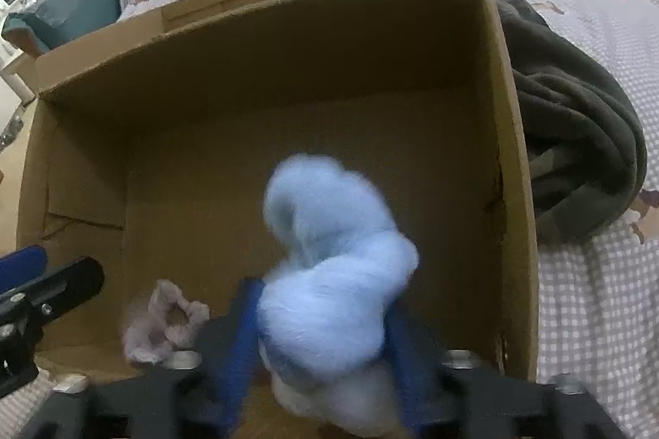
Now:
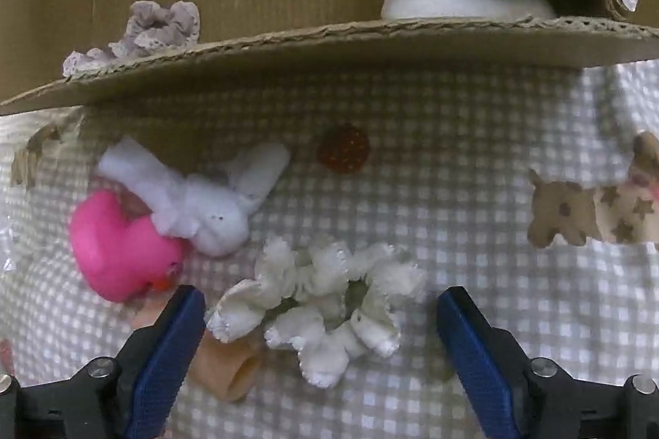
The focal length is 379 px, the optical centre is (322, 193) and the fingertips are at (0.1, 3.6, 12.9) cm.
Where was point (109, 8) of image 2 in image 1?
[137, 272]
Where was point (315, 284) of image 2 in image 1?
out of view
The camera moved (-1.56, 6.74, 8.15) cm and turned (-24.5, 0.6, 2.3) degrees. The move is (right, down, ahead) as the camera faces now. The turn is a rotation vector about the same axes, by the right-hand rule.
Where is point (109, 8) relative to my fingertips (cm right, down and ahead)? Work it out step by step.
In image 1: (137, 272)
Lens distortion: too large to triangulate
Depth ≈ 19.0 cm
Right of the camera ≈ -13.4 cm
Down from the camera ≈ -11.6 cm
Offset = (right, down, depth) - fingertips = (-13.4, -11.6, 19.0) - (0.1, 3.6, 12.9) = (-13.5, -15.2, 6.1) cm
Between the fingers? no
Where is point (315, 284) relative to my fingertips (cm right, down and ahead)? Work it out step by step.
In image 1: out of view, so can't triangulate
Depth ≈ 10.7 cm
Right of the camera = (x - centre x) * depth / focal length = (315 - 322) * 10.7 / 379 = -0.2 cm
Down from the camera = (y - centre y) * depth / focal length = (284 - 193) * 10.7 / 379 = 2.6 cm
Offset = (right, down, depth) - fingertips = (-0.2, 2.6, 10.7) - (0.1, 3.6, 12.9) = (-0.3, -1.0, -2.2) cm
Between the fingers? maybe
